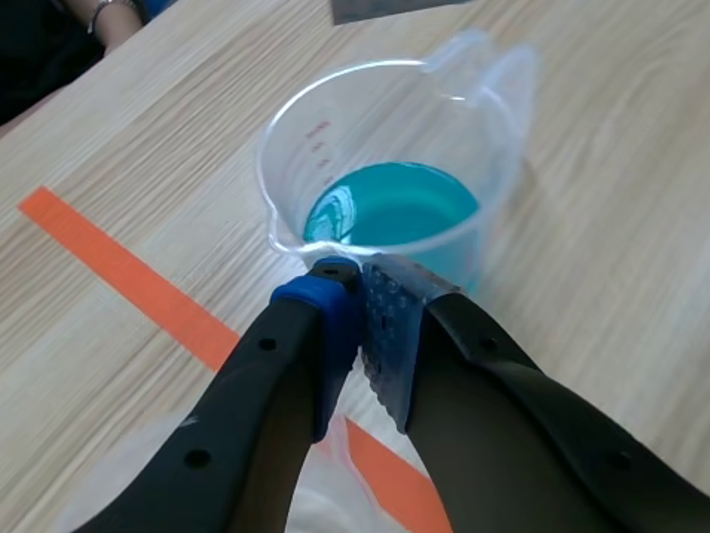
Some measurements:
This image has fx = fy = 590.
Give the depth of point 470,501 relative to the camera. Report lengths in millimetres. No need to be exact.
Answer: 91 mm
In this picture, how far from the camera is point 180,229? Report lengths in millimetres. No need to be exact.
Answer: 313 mm
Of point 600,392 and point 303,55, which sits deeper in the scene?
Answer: point 303,55
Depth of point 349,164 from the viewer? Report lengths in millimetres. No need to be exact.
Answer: 270 mm
